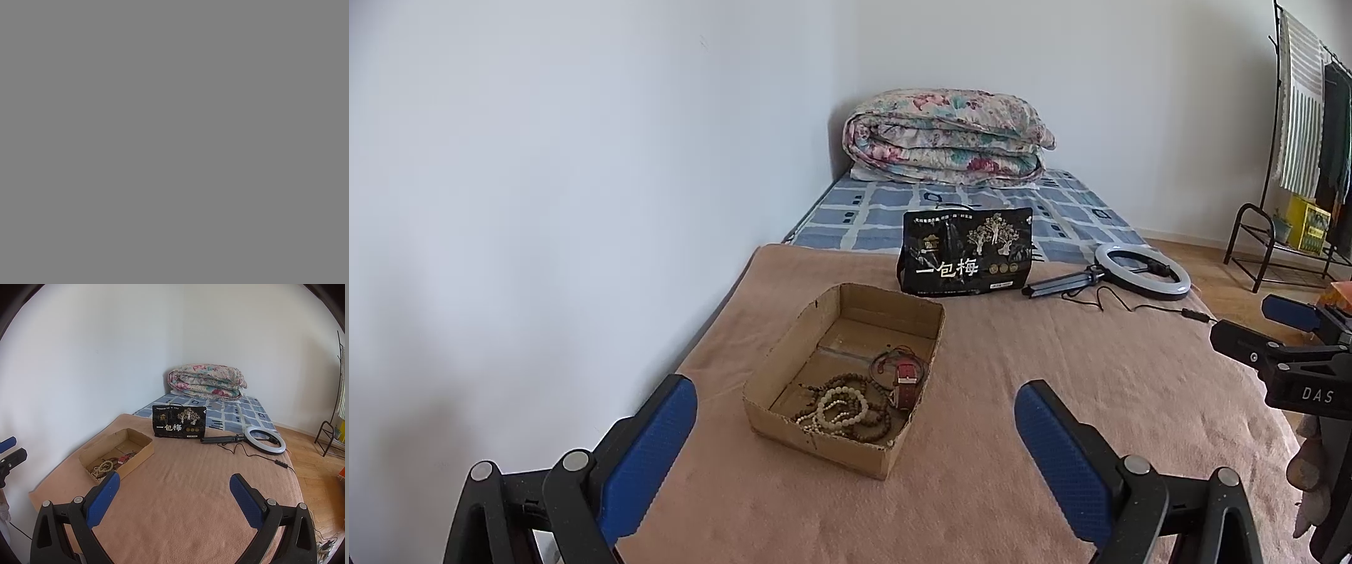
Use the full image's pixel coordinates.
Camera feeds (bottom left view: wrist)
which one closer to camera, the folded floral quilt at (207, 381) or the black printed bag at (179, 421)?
The black printed bag
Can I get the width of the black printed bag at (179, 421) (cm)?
Approximately 15.3cm
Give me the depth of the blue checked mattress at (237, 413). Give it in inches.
Approximately 36.3in
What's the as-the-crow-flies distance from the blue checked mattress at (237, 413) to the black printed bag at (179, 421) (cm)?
Approximately 58.4cm
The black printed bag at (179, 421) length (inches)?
Approximately 9.3in
